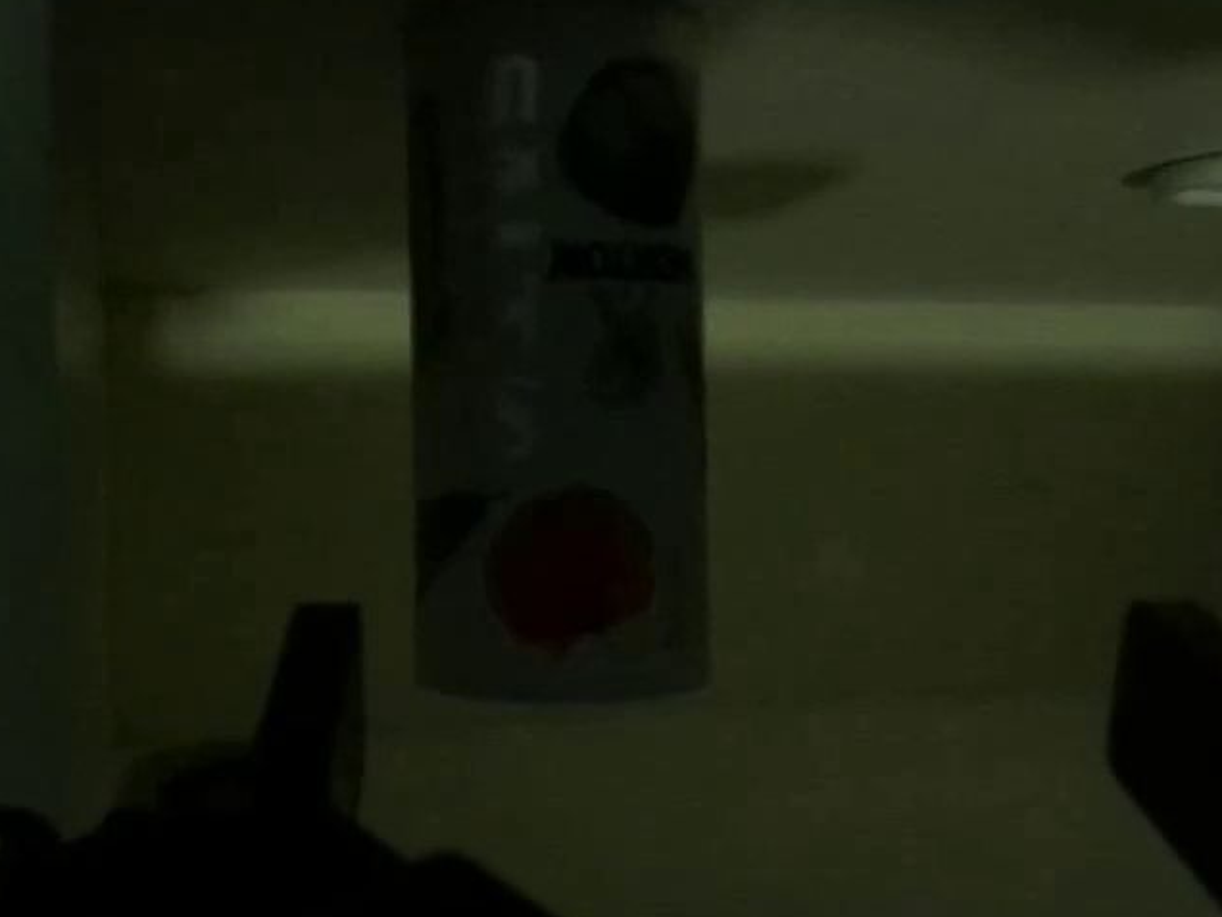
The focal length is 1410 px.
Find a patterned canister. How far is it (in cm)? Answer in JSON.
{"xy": [558, 341], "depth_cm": 17.6}
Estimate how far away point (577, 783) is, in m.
0.547
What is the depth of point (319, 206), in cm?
34.5
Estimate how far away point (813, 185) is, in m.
0.320
